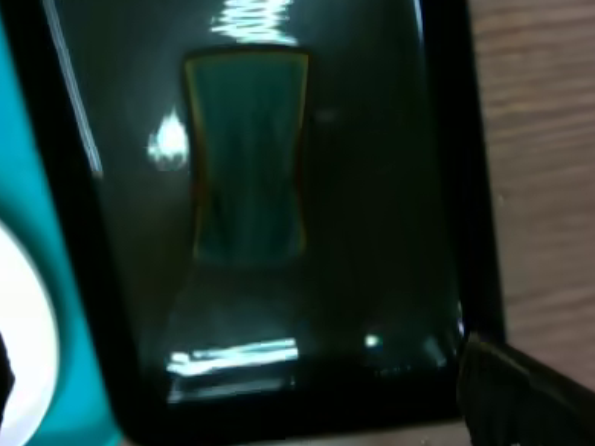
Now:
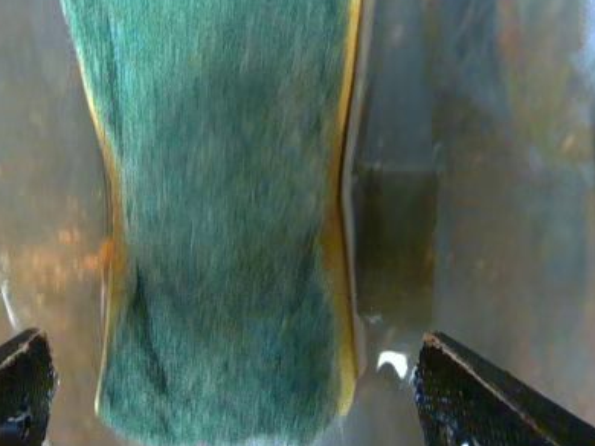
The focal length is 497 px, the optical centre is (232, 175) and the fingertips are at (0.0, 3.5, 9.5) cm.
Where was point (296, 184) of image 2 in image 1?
[282, 154]
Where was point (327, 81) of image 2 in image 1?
[293, 111]
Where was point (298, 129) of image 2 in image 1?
[282, 130]
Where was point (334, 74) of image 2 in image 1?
[296, 108]
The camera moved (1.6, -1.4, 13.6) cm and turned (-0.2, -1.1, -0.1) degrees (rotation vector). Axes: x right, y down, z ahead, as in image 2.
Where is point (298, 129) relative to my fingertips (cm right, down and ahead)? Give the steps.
In image 1: (282, 130)
Lens distortion: small
Without the rotation = (282, 130) rotated by (0.2, 1.1, 0.1) degrees = (292, 128)
Parallax in x = 292 − 298 = -6 px, too small to triangulate
Depth ≈ 8.5 cm
Right of the camera = (x − centre x) × depth / focal length = (298 − 232) × 8.5 / 497 = 1.1 cm
Down from the camera = (y − centre y) × depth / focal length = (129 − 175) × 8.5 / 497 = -0.8 cm
Offset = (right, down, depth) − fingertips = (1.1, -0.8, 8.5) − (0.0, 3.5, 9.5) = (1.1, -4.3, -1.0) cm
Between the fingers? no
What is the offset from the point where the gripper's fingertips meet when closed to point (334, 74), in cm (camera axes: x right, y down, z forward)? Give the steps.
In image 1: (296, 108)
Lens distortion: small
Without the rotation = (296, 108) rotated by (0.2, 1.1, 0.1) degrees = (306, 106)
Parallax in y = 106 − 74 = 32 px
Pixels from centre = 106 − 175 = -69 px
Depth = (focal length × move down − pixels from centre × move ahead) / parallax = (497 × (-1.4) − (-69) × 13.6) / 32 = (-695.8 − (-938.4)) / 32 = 242.6 / 32 = 7.6 cm
Right of the camera = (x − centre x) × depth / focal length = (334 − 232) × 7.6 / 497 = 1.6 cm
Down from the camera = (y − centre y) × depth / focal length = (74 − 175) × 7.6 / 497 = -1.5 cm
Offset = (right, down, depth) − fingertips = (1.6, -1.5, 7.6) − (0.0, 3.5, 9.5) = (1.6, -5.0, -1.9) cm
Between the fingers? no
